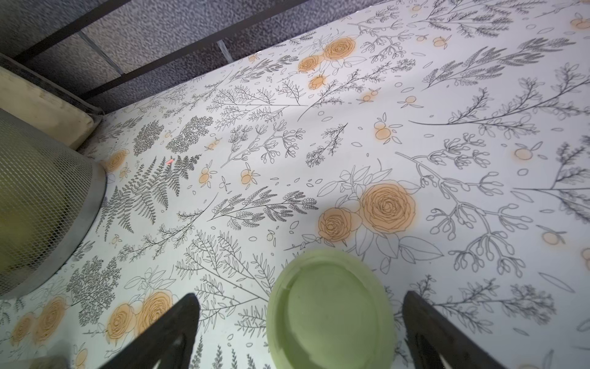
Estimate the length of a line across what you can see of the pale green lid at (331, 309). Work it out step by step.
Real size ≈ 7.9 cm
Edges: (268, 309), (391, 309)
Size in pixels = 391 - 268 = 123 px
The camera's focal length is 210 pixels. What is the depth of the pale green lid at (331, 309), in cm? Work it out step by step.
Depth = focal length × real size / size in pixels = 210 × 7.9 / 123 = 13.5 cm
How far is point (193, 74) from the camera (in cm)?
39.8
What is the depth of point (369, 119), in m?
0.20
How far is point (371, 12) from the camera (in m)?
0.27
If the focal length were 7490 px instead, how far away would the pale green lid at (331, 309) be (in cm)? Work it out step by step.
Depth = focal length × real size / size in pixels = 7490 × 7.9 / 123 = 481.1 cm
